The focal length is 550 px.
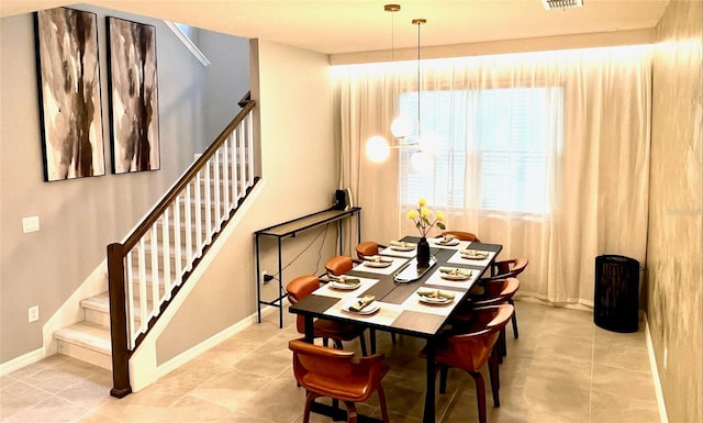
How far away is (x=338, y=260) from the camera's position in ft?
14.9

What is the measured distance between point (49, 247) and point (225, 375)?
1.87 meters

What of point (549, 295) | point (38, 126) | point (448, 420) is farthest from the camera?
point (549, 295)

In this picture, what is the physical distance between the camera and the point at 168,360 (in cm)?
425

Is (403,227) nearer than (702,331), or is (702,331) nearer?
(702,331)

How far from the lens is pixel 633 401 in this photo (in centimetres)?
372

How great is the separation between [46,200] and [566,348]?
14.8 feet

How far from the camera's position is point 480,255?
458 cm

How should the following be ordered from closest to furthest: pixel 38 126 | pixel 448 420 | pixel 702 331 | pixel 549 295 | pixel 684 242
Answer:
pixel 702 331
pixel 684 242
pixel 448 420
pixel 38 126
pixel 549 295

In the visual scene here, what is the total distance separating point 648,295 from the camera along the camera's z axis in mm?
4828

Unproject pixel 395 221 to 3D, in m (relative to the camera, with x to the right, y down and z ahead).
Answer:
(0.53, 0.12, 6.49)

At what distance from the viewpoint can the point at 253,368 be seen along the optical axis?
14.1 ft

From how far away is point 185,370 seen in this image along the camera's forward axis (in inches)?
168

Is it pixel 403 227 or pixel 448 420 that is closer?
pixel 448 420

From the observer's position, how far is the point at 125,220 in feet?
17.5

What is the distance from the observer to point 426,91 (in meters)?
6.09

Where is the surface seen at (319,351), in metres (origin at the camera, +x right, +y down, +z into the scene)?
(-0.17, 0.75, 2.94)

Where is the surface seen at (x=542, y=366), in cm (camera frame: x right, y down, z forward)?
(149, 121, 429)

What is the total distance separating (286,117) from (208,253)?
5.73ft

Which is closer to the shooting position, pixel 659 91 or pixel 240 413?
pixel 240 413

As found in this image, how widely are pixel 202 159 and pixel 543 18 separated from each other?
298 centimetres

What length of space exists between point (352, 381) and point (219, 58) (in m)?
4.65

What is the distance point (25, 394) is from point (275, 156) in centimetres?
292
